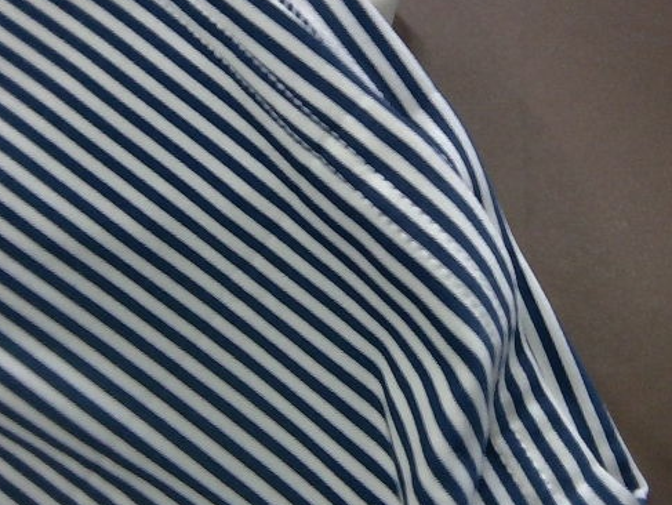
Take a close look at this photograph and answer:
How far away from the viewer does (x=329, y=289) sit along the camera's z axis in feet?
0.54

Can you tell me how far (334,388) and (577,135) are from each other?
9.2cm

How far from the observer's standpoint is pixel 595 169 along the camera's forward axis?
0.17 metres

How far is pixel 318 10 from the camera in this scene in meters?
0.16

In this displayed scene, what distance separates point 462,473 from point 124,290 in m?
0.10

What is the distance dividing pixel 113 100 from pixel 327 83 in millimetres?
56

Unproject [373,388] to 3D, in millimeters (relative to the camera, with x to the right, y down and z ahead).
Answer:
(10, 35, 165)

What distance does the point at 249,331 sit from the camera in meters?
0.17

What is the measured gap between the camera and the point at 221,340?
16.4cm

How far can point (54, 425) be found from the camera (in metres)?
0.16

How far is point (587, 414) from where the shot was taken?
0.531 feet

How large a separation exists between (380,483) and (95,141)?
0.371 ft

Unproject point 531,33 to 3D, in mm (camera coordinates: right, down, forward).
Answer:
(52, -59, 167)

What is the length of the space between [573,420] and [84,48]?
159 millimetres

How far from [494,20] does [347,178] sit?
0.196 ft

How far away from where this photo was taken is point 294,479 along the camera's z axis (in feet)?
0.53

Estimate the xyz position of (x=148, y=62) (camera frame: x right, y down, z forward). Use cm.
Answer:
(-4.9, -5.0, 16.8)

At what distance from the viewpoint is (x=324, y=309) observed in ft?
0.54
